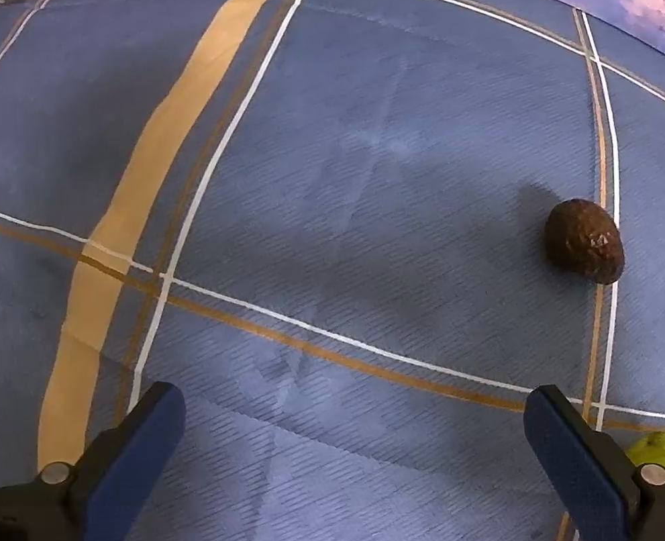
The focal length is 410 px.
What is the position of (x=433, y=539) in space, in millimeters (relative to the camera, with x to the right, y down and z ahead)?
(38, 106, 133)

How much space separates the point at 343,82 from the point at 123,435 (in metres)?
0.182

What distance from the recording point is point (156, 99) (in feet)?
0.616

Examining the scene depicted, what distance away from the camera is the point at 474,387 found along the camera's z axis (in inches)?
5.98

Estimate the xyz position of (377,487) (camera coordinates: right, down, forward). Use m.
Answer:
(0.016, 0.082, 0.140)

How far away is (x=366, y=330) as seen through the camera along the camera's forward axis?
0.517ft

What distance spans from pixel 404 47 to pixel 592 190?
128 mm

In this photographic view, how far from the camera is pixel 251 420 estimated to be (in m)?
0.146

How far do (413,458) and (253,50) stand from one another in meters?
0.212

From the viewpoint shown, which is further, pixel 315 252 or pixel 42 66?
pixel 42 66

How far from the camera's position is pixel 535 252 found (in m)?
0.169

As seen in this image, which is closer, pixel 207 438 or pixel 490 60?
pixel 207 438

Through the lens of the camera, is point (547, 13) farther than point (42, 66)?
Yes

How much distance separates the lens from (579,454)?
0.074 m

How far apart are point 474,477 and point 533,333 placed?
0.065 metres

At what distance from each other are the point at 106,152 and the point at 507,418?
22.1 centimetres

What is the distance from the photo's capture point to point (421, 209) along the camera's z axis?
6.80 inches

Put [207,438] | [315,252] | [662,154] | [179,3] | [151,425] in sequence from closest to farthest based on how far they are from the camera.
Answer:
[151,425], [207,438], [315,252], [662,154], [179,3]

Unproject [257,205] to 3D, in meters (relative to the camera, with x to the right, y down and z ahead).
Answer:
(-0.032, -0.027, 0.171)

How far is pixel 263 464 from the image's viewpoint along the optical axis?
141 mm

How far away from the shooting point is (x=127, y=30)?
207 mm

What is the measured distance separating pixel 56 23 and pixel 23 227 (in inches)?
6.97

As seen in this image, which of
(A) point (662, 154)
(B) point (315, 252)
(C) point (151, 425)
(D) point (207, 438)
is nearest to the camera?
(C) point (151, 425)
